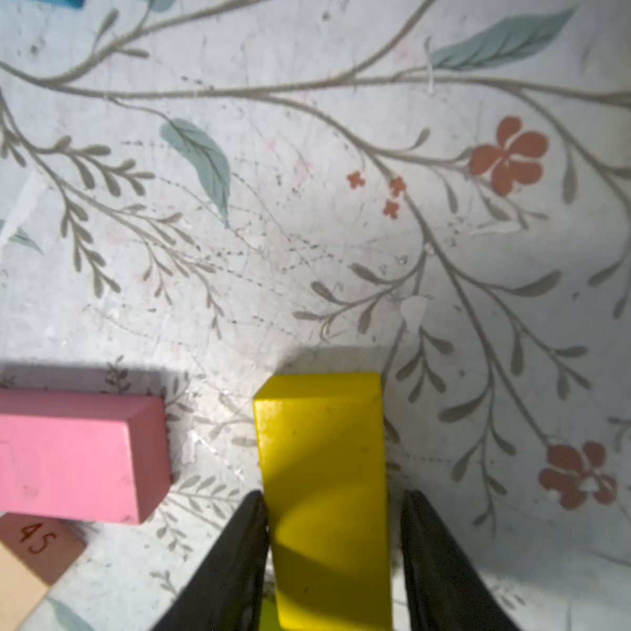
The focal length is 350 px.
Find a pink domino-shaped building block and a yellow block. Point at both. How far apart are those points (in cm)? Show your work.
Pink domino-shaped building block: pixel (36, 452), depth ~ 9.4 cm
Yellow block: pixel (319, 430), depth ~ 8.0 cm
Gap in the image plane ~ 7.7 cm
Depth gap = 9.4 - 8.0 = 1.4 cm
Distance = sqrt(gap in the image plane**2 + depth gap**2) = sqrt(7.7**2 + 1.4**2) = 7.8 cm
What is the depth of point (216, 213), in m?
0.092
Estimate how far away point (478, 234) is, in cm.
8.4
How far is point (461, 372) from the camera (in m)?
0.090
